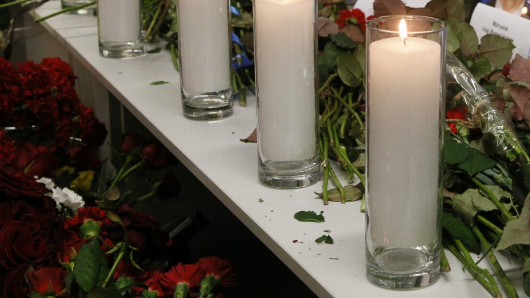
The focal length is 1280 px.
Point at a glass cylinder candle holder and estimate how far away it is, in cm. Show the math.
Location: (403, 150)
Opposite edges: (401, 288), (407, 15)
Size in the image = √((407 − 401)² + (288 − 15)²) = 273 px
Real size ≈ 27.3 cm
Distance = focal length × real size ÷ size in the image = 1280 × 27.3 ÷ 273 = 128.0 cm
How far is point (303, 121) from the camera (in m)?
1.500
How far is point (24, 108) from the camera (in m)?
1.925
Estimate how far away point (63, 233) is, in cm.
151.8
